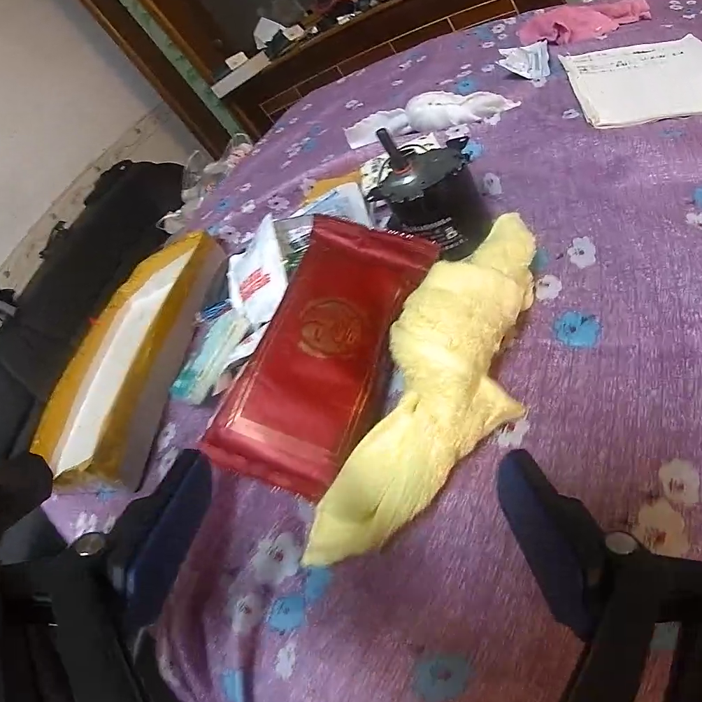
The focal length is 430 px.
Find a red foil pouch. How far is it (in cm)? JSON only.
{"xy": [322, 356], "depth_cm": 22.1}
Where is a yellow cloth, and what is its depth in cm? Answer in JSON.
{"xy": [442, 370], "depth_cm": 17.1}
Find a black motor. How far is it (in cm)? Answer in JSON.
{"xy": [426, 203], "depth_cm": 23.8}
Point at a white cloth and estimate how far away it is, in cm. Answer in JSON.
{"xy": [447, 107], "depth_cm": 35.9}
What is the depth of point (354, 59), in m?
1.170
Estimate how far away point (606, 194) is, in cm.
22.6
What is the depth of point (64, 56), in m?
1.264
